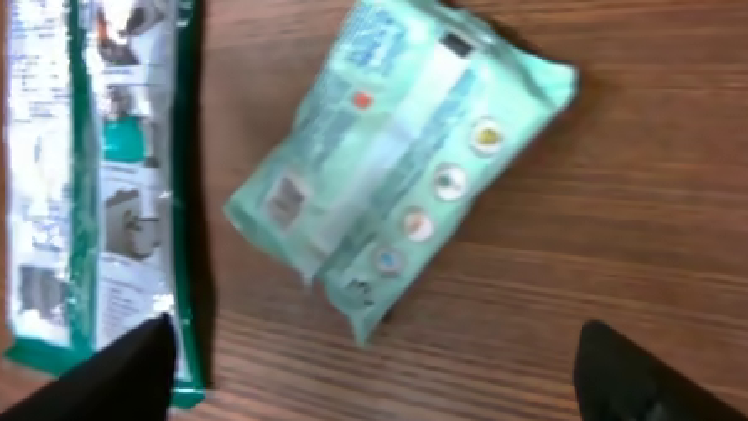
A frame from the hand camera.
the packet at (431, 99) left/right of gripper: right
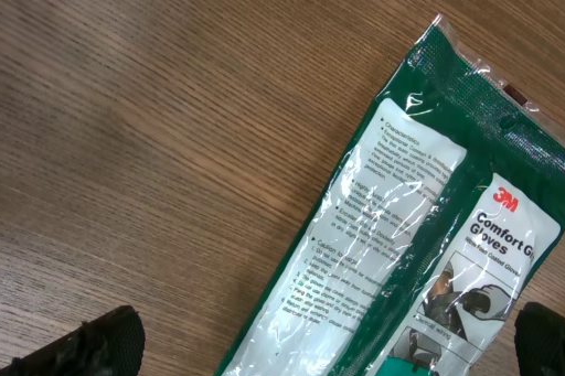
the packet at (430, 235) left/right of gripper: right
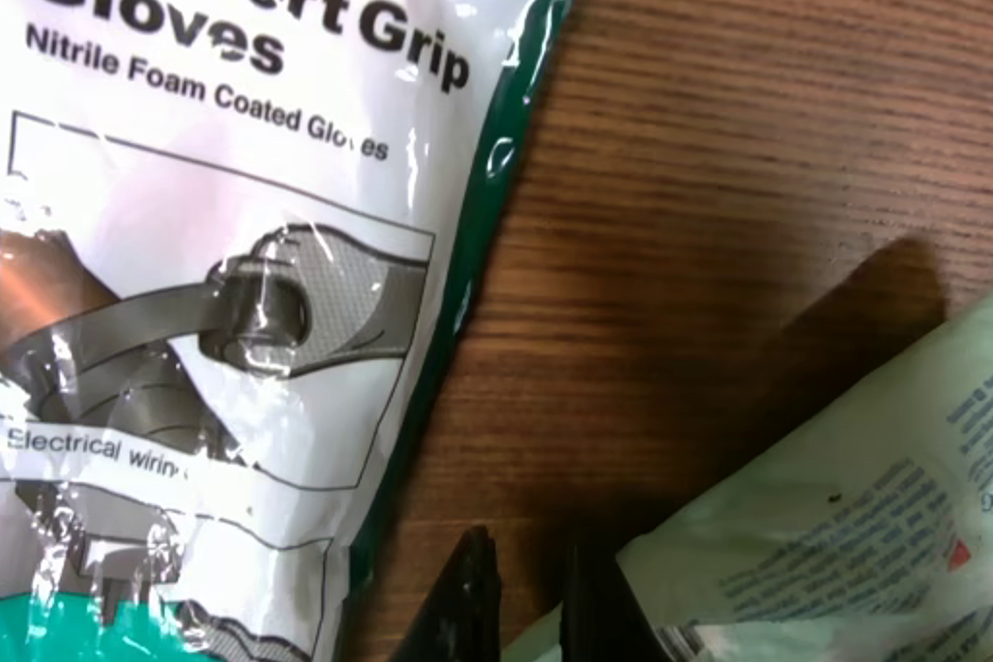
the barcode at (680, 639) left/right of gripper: right
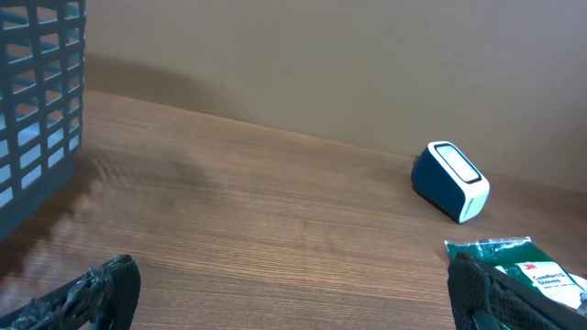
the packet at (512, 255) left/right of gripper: right
